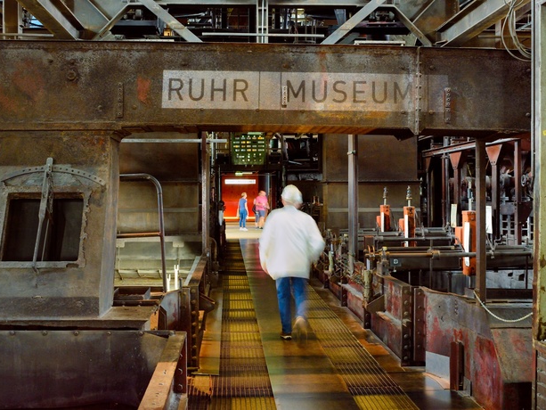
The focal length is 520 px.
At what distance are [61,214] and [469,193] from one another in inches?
285

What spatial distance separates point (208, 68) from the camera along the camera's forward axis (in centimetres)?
474

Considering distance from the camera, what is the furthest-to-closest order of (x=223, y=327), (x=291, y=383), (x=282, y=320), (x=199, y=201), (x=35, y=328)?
(x=199, y=201) > (x=223, y=327) > (x=282, y=320) > (x=291, y=383) > (x=35, y=328)

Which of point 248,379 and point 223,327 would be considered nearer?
point 248,379

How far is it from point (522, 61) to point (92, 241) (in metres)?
4.27

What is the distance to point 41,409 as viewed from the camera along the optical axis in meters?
4.15

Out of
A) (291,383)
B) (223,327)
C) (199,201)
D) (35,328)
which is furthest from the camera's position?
(199,201)

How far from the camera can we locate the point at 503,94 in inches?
193

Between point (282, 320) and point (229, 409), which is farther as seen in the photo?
point (282, 320)

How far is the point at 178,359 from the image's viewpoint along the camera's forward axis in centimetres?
339

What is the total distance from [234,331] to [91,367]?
3678 millimetres

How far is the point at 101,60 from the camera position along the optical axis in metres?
4.60

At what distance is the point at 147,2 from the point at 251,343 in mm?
4334

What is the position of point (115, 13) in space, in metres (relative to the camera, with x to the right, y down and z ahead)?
(-1.60, -1.94, 5.22)

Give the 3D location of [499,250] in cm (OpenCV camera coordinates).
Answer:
(386, 78, 894)

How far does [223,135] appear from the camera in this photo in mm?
19617

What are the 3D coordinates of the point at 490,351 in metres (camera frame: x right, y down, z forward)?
(1.99, 1.34, 4.80)

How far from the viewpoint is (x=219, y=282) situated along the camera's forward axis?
461 inches

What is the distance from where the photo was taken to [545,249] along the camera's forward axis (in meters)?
3.75

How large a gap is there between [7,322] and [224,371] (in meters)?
2.50

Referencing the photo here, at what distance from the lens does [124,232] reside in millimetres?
11791

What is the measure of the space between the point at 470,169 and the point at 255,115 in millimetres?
16160

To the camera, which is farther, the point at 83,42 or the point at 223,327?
the point at 223,327
